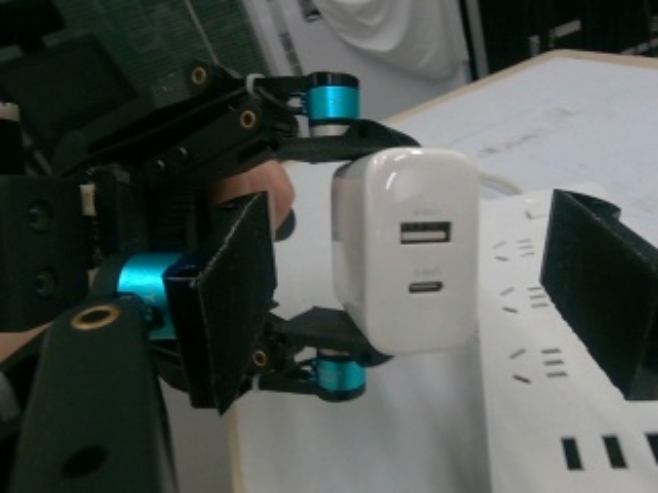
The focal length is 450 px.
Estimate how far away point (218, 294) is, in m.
0.08
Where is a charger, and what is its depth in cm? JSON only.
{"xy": [412, 247], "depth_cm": 10.1}
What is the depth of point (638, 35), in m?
2.11
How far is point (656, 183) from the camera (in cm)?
31.9
